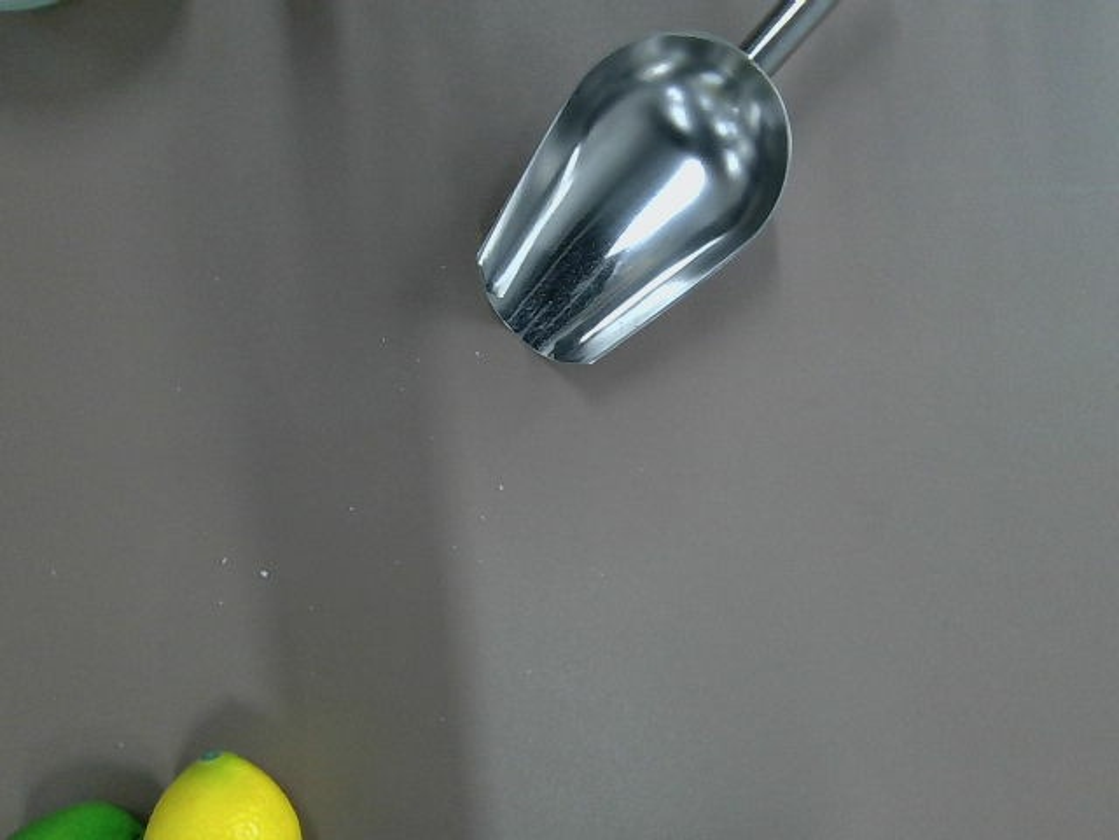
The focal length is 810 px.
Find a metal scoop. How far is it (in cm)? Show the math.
Location: (654, 175)
Edges: (571, 99), (761, 226)
Size in the image = sqrt((761 - 571)^2 + (226 - 99)^2) = 229 px
Physical size ≈ 9.6 cm
Distance from the camera = focal length * physical size / size in the image = 810 * 9.6 / 229 = 34.0 cm
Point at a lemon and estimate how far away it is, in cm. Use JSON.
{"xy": [222, 797], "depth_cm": 33.9}
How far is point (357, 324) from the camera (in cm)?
37.6
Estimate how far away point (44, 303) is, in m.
0.379
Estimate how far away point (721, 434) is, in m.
0.373
